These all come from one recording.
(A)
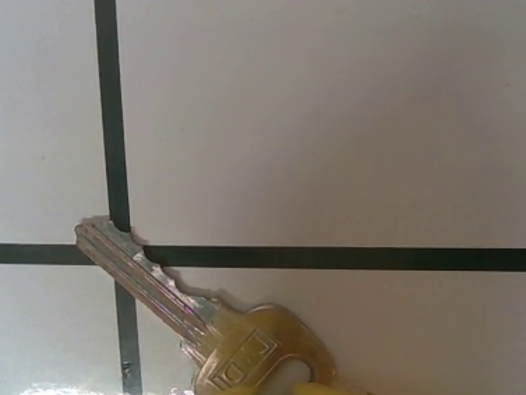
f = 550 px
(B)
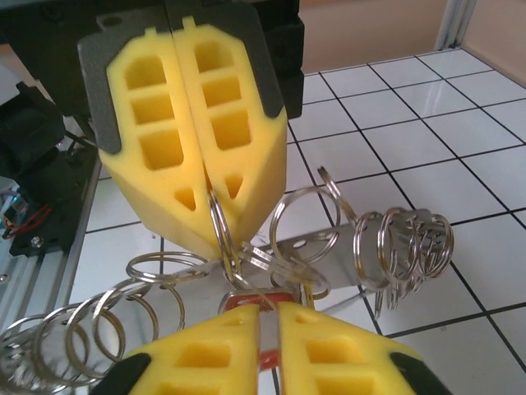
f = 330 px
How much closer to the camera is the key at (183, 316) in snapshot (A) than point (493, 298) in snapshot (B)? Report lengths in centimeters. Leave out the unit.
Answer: 20.1
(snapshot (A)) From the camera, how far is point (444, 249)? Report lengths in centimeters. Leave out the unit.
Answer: 9.4
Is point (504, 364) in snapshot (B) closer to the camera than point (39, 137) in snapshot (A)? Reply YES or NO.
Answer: NO
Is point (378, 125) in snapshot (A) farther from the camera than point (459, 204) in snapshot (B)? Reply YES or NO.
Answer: NO
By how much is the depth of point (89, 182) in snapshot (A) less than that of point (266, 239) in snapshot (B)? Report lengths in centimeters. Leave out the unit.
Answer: 27.0
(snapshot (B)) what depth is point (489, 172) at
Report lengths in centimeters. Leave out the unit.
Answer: 41.5
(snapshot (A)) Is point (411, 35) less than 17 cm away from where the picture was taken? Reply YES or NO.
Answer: YES
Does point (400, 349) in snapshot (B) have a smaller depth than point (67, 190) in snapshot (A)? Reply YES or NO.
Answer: YES
